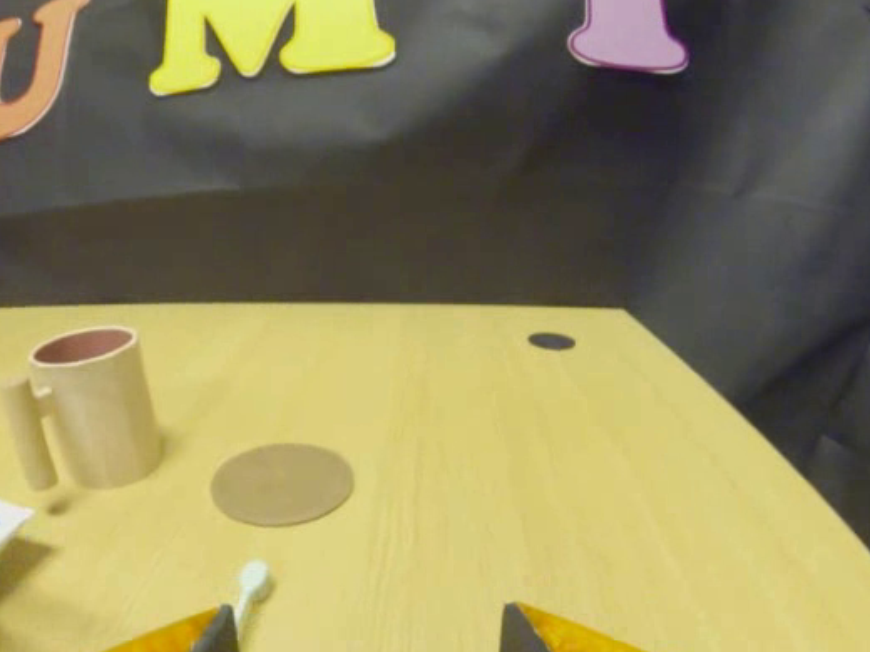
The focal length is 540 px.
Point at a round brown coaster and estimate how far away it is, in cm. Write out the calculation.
Location: (280, 482)
Endpoints: (211, 484), (352, 484)
Apparent size = 352 - 211 = 141 px
True size ≈ 9.8 cm
Depth = focal length * true size / apparent size = 540 * 9.8 / 141 = 37.5 cm
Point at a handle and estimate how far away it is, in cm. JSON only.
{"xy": [27, 403], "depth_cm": 28.3}
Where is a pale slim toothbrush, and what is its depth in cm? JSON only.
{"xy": [258, 582], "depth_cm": 25.6}
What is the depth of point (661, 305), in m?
0.666
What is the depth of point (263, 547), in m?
0.295
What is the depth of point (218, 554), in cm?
28.7
